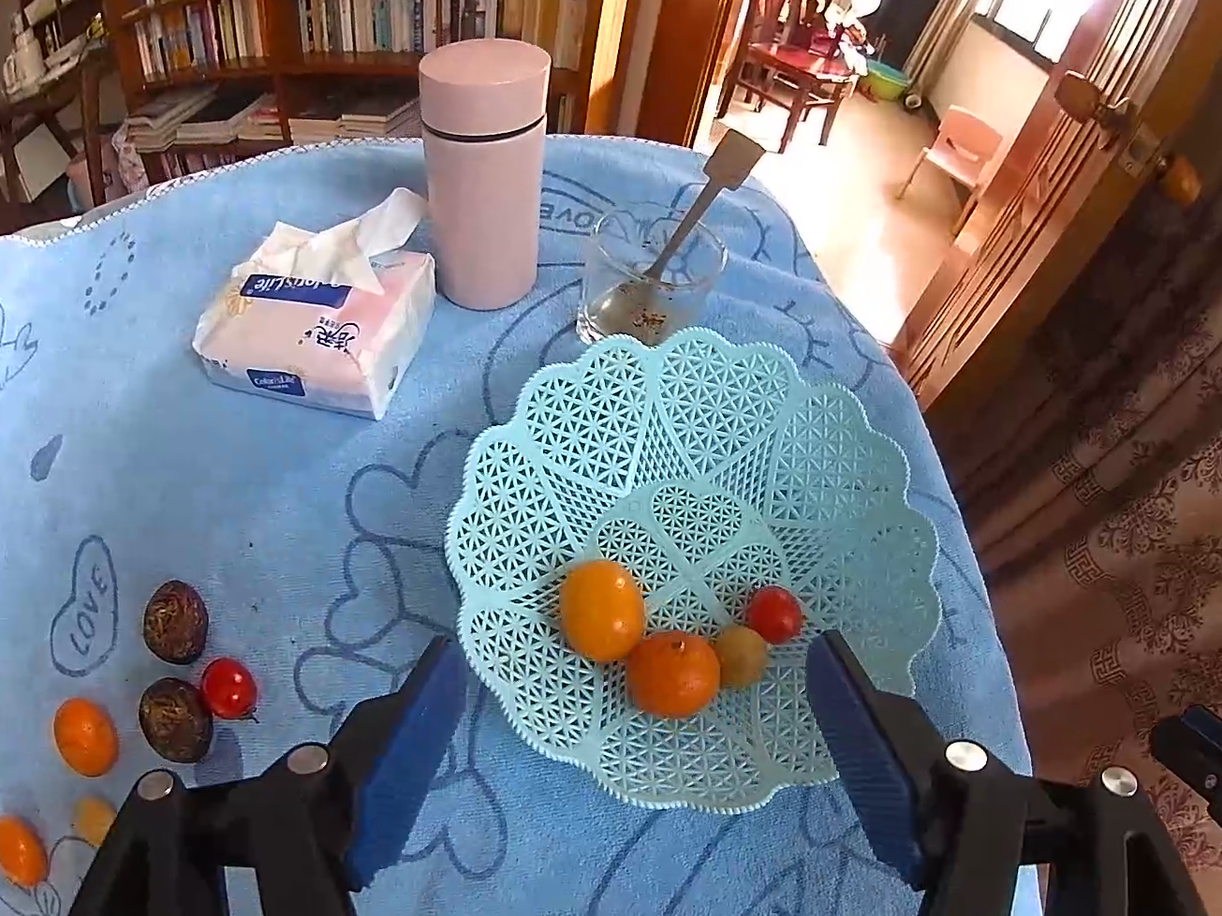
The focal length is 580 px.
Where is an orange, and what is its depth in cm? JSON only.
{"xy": [602, 614], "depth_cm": 23.2}
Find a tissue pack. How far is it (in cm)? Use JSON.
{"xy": [274, 335], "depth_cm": 25.0}
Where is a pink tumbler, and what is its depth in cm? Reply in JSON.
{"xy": [482, 90], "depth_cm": 20.4}
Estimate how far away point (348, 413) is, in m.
0.282
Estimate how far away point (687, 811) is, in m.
0.229
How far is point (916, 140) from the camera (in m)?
2.689
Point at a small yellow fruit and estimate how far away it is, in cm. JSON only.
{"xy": [737, 643], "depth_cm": 24.5}
